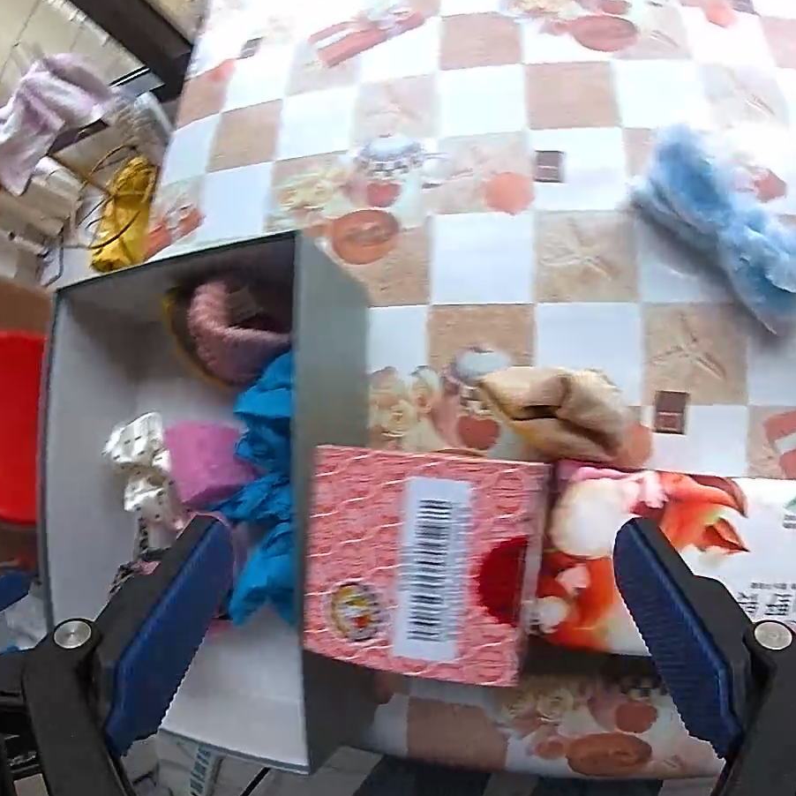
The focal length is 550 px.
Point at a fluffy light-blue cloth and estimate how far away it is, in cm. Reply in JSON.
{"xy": [771, 262], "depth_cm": 24.7}
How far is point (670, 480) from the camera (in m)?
0.235
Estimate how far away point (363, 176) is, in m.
0.376
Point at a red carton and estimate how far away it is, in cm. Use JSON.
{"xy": [424, 549], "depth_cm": 17.2}
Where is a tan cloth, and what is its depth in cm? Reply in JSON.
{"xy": [566, 413], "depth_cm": 25.1}
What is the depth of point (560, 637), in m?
0.234
